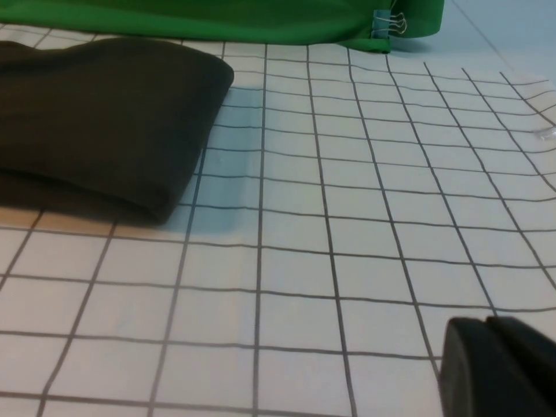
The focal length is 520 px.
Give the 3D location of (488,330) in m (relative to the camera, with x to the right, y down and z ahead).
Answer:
(0.040, 0.023, 0.099)

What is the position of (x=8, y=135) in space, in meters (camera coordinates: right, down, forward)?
(-0.174, -0.047, 0.349)

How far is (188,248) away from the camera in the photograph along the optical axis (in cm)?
33.5

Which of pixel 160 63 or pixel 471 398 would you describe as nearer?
pixel 471 398

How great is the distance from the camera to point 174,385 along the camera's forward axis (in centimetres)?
25.6

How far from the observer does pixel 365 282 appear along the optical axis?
325 millimetres

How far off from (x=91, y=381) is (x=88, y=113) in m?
0.202

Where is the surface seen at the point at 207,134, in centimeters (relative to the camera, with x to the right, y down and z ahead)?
(-5.8, -6.1, 43.4)

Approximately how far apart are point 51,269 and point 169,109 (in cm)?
15.3

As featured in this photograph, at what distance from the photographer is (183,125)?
0.398 m

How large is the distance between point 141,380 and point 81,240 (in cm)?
11.4

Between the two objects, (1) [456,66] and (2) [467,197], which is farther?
(1) [456,66]

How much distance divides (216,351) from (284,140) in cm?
23.1

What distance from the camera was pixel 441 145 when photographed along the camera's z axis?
0.480 metres

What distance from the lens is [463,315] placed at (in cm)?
31.0

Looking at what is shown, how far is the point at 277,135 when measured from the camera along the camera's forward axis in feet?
1.520

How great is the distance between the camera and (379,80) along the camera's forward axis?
23.15 inches

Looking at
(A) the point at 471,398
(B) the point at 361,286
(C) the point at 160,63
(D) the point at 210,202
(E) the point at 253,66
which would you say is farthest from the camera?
(E) the point at 253,66

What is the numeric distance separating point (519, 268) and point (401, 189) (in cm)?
10.7

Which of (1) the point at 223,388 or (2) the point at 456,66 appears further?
(2) the point at 456,66

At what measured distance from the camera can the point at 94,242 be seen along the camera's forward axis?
332 mm

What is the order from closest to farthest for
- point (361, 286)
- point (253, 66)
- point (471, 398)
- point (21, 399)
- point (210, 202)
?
point (471, 398), point (21, 399), point (361, 286), point (210, 202), point (253, 66)

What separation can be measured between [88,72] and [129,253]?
185 mm
